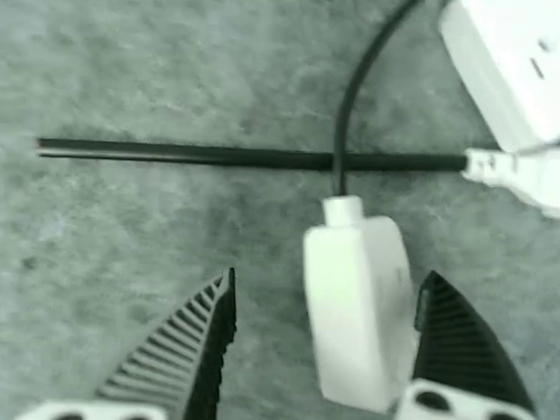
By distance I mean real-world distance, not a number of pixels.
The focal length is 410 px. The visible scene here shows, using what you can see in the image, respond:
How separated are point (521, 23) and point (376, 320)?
3.59 inches

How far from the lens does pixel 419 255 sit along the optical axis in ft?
0.45

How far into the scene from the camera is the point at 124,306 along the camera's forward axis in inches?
5.06

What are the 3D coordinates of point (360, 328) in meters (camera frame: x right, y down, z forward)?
(0.021, 0.031, 0.106)

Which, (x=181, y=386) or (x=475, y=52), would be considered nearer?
(x=181, y=386)

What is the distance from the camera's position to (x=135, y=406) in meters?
0.07

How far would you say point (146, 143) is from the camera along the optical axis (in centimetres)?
12.4

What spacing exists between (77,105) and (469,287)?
0.14 meters

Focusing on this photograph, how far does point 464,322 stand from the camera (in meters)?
0.10

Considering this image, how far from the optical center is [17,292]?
0.12 m

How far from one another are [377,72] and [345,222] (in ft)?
0.17

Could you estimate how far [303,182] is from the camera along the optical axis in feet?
0.43

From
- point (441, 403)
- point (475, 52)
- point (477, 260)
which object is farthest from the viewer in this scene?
point (477, 260)

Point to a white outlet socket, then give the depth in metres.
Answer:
(358, 309), 0.106 metres

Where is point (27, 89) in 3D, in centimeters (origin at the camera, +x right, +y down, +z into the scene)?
(-7.4, -3.5, 11.9)

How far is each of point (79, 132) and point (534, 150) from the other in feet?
0.46

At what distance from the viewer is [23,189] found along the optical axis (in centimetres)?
12.2
